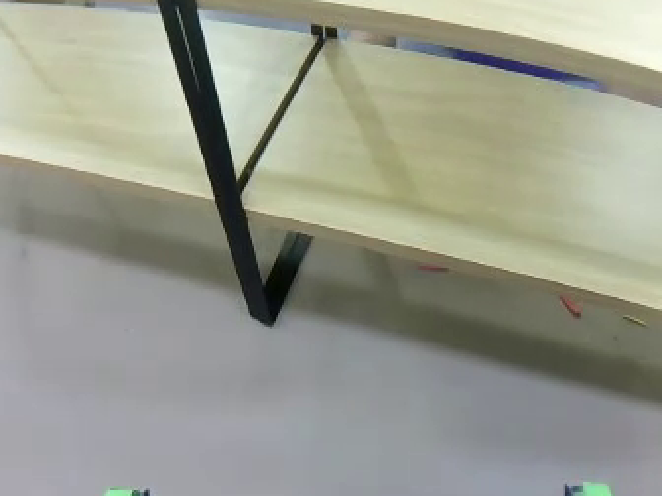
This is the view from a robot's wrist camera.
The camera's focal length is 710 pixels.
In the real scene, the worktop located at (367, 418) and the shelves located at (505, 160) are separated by 9.2in, point to point.
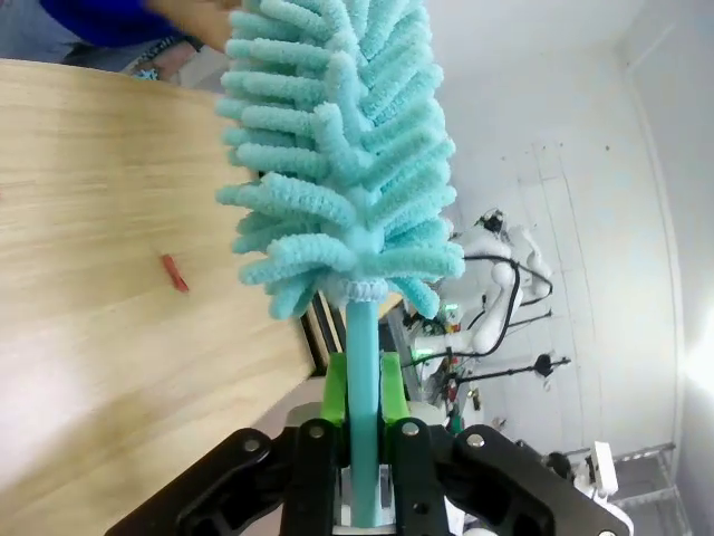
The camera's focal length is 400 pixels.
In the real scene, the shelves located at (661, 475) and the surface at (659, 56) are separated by 138.5in, point to point.
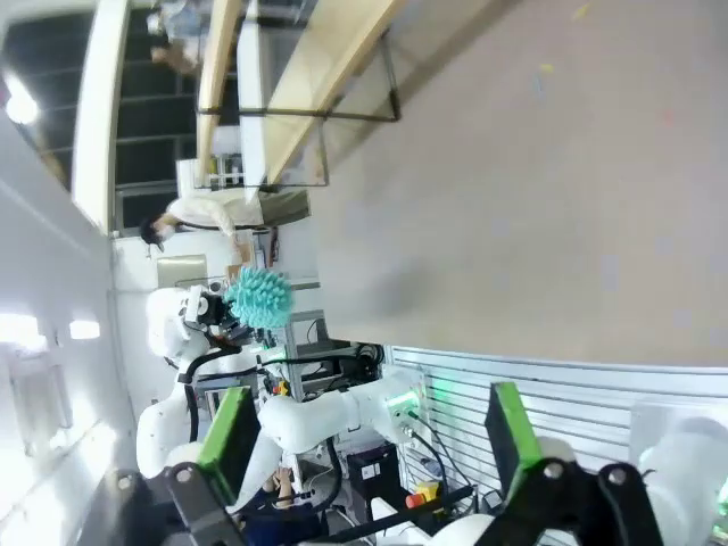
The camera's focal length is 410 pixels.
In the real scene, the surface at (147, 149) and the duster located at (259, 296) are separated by 216.7in, point to point.
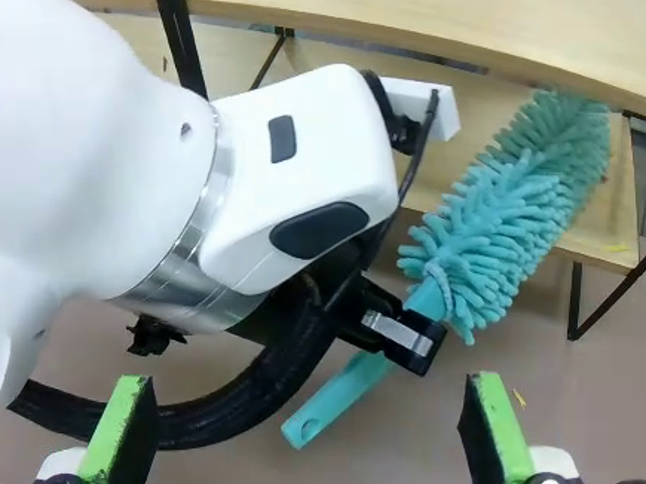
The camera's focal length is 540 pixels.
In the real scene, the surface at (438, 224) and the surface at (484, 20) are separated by 5.7in, point to point.
